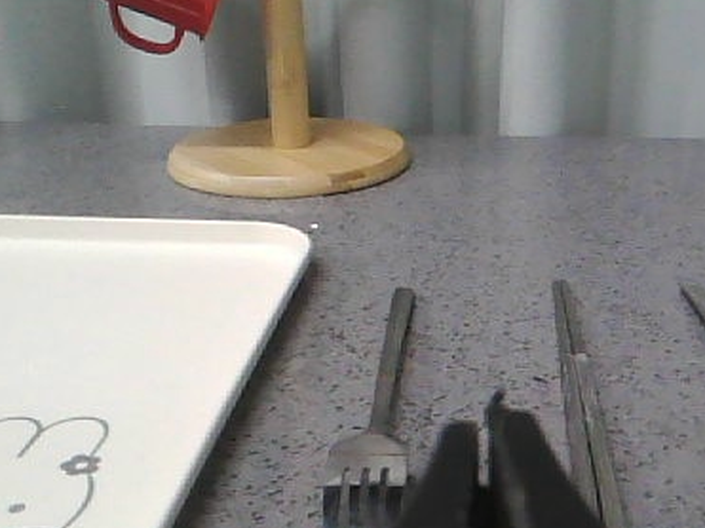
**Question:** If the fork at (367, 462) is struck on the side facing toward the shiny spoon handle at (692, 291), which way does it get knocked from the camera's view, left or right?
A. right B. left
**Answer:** B.

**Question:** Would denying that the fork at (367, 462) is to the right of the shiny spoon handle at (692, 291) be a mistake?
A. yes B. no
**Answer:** B.

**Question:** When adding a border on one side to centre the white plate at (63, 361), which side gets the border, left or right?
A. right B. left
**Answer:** B.

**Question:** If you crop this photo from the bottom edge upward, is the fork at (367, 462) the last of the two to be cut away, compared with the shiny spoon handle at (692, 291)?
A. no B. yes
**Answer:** A.

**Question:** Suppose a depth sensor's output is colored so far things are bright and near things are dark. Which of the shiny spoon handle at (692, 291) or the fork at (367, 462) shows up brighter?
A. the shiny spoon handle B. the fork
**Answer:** A.

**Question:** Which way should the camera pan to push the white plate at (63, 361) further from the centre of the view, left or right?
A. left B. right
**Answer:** B.

